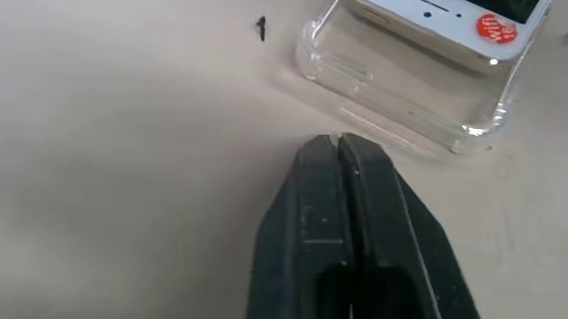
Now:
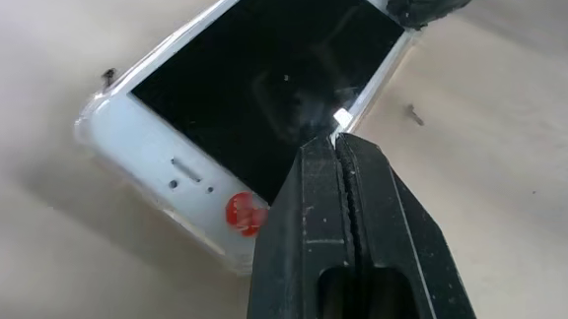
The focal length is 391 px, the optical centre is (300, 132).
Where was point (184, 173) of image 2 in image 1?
moved
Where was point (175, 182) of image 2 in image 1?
moved
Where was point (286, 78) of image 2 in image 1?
moved
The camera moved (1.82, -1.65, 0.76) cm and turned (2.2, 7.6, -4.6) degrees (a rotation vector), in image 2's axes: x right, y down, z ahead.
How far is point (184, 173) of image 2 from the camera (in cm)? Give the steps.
In image 1: it moved, so can't triangulate
Depth ≈ 9.7 cm
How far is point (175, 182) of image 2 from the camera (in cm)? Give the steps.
In image 1: it moved, so can't triangulate
Depth ≈ 9.6 cm
